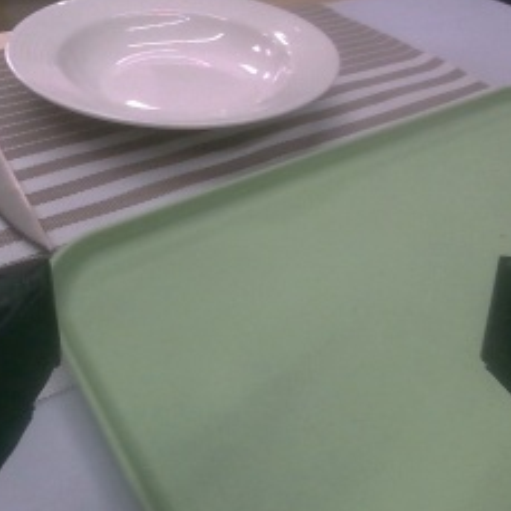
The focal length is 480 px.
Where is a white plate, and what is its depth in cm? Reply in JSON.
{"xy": [152, 56], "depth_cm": 35.2}
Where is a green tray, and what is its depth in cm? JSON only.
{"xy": [273, 309], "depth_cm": 19.7}
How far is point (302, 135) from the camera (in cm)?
30.1
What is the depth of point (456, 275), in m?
0.220
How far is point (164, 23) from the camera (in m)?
0.364
